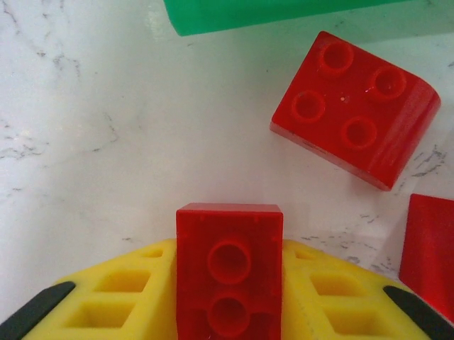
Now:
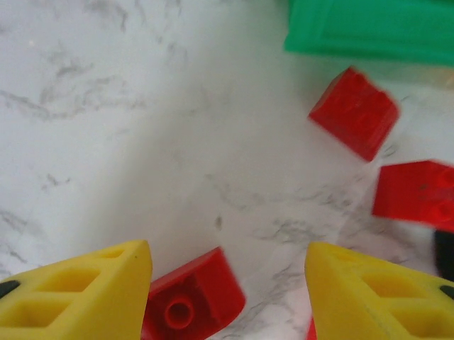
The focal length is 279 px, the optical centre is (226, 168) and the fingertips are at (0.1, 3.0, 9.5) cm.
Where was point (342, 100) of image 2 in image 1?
[303, 100]
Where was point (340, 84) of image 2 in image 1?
[303, 69]
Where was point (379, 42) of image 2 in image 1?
out of view
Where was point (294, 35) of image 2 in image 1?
[177, 8]
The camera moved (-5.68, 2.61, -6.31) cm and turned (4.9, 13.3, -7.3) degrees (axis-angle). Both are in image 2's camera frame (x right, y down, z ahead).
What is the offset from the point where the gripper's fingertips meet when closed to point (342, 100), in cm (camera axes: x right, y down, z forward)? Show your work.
Same point in image 1: (303, 100)
Lens distortion: small
Corrected for the turn = (303, 100) rotated by (-4.9, -13.3, 7.3) degrees = (242, 133)
Shift in x = 242 - 342 = -100 px
Pixels from centre = 242 - 226 = 16 px
Depth = (focal length * move right - pixels from centre * move ahead) / shift = (279 * (-5.68) - 16 * (-6.31)) / (-100) = (-1584.72 - (-100.96)) / (-100) = -1483.76 / (-100) = 14.8 cm
Right of the camera = (x - centre x) * depth / focal length = (342 - 226) * 14.8 / 279 = 6.2 cm
Down from the camera = (y - centre y) * depth / focal length = (100 - 168) * 14.8 / 279 = -3.6 cm
From the fingertips = (right, down, depth) - fingertips = (6.2, -3.6, 14.8) - (0.1, 3.0, 9.5) = (6.1, -6.6, 5.3) cm
Is that point where the fingertips would close? no
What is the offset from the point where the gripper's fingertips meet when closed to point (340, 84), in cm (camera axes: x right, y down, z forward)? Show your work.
Same point in image 1: (303, 69)
Lens distortion: small
Corrected for the turn = (303, 69) rotated by (-4.9, -13.3, 7.3) degrees = (245, 104)
Shift in x = 245 - 340 = -95 px
Pixels from centre = 245 - 226 = 19 px
Depth = (focal length * move right - pixels from centre * move ahead) / shift = (279 * (-5.68) - 19 * (-6.31)) / (-95) = (-1584.72 - (-119.89)) / (-95) = -1464.83 / (-95) = 15.4 cm
Right of the camera = (x - centre x) * depth / focal length = (340 - 226) * 15.4 / 279 = 6.3 cm
Down from the camera = (y - centre y) * depth / focal length = (84 - 168) * 15.4 / 279 = -4.6 cm
From the fingertips = (right, down, depth) - fingertips = (6.3, -4.6, 15.4) - (0.1, 3.0, 9.5) = (6.2, -7.6, 5.9) cm
Is that point where the fingertips would close? no
